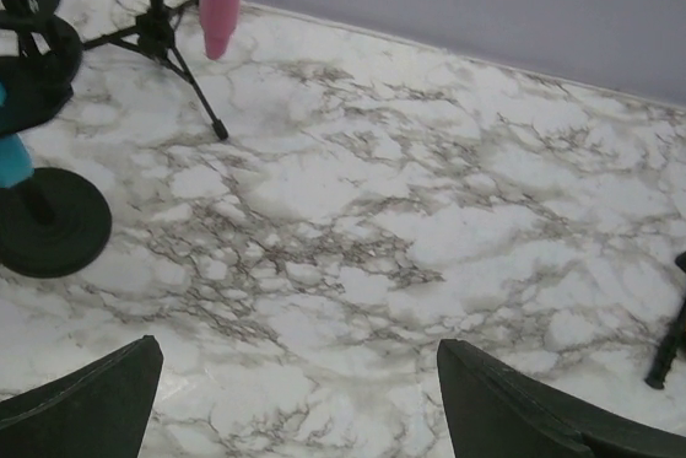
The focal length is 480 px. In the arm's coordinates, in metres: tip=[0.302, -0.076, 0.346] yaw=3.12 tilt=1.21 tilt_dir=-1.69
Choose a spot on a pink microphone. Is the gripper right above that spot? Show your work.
Pink microphone: pixel (225, 12)
Spot straight below the gripper: (222, 420)
Gap right in the picture ≈ -0.031 m
Gap up in the picture ≈ 0.309 m
Picture right, in the arm's axes = (cos(yaw), sin(yaw)) = (cos(3.12), sin(3.12)) = (-1.000, 0.022)
Picture up, in the arm's axes = (-sin(yaw), cos(yaw)) = (-0.022, -1.000)
Move = gap right × picture right + gap up × picture up = -0.031 × (-1.000, 0.022) + 0.309 × (-0.022, -1.000) = (0.024, -0.310) m
Goal = tip + move = (0.302, -0.076) + (0.024, -0.310) = (0.326, -0.386) m
Distance to move = √(0.024² + (-0.310)²) = 0.311 m
Lined up (within 0.02 m)? 0.311 ≥ 0.02, so no
